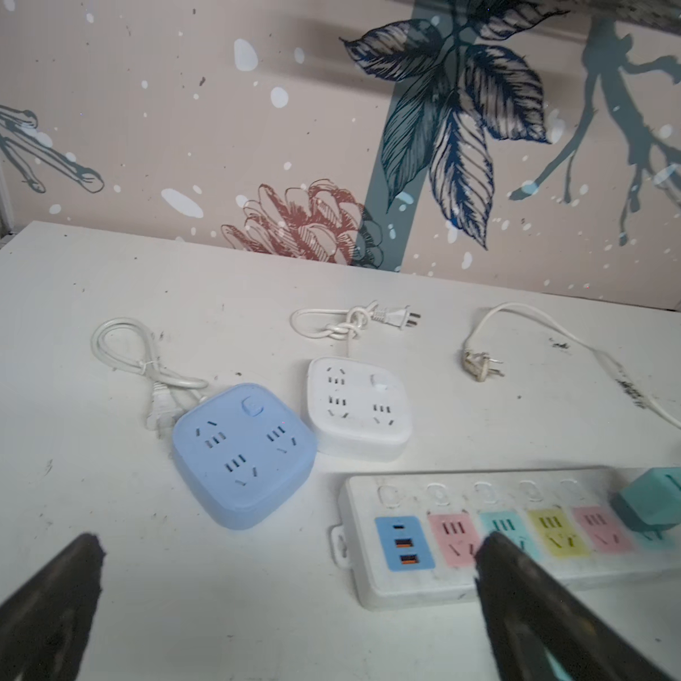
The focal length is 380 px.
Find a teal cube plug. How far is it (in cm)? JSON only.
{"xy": [661, 501], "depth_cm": 28.0}
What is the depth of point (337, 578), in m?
0.268
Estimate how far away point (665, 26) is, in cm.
37.0
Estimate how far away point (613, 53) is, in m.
0.500
